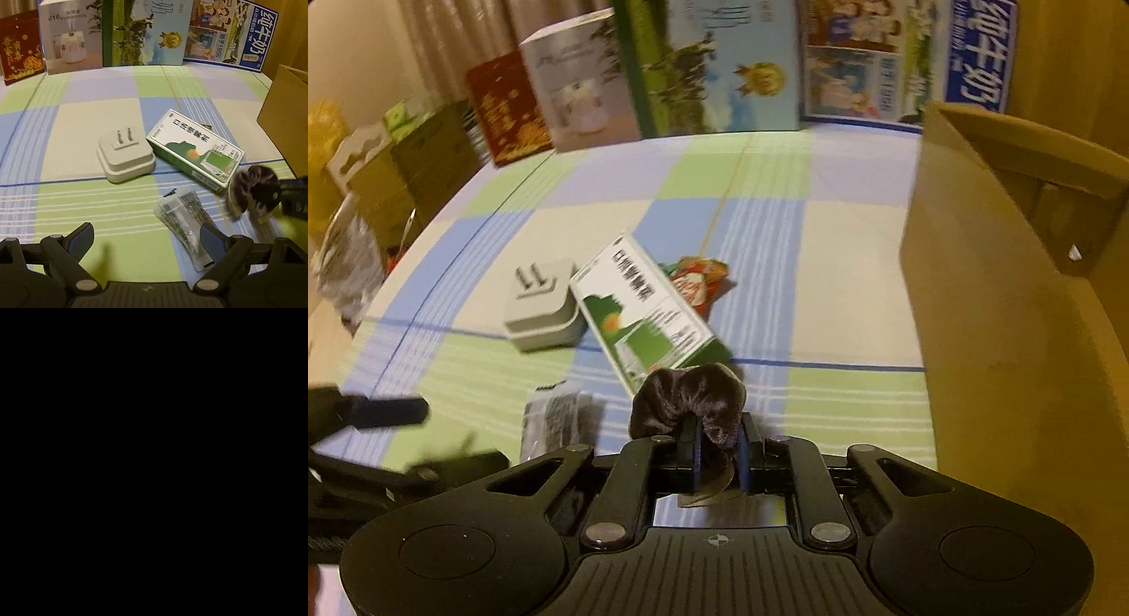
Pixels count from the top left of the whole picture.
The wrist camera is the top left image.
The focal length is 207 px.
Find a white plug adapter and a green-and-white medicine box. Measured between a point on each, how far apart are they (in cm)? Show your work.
White plug adapter: pixel (125, 158), depth ≈ 23.0 cm
Green-and-white medicine box: pixel (194, 149), depth ≈ 23.7 cm
Difference across the image ≈ 8.1 cm
Depth difference = 23.7 - 23.0 = 0.7 cm
Distance = √(difference across the image² + depth difference²) = √(8.1² + 0.7²) = 8.1 cm
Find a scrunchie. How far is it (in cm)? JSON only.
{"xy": [239, 192], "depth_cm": 20.2}
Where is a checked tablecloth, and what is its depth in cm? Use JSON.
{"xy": [42, 139], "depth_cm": 27.7}
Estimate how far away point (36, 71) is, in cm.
39.2
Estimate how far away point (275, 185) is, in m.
0.18
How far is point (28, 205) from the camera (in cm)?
21.2
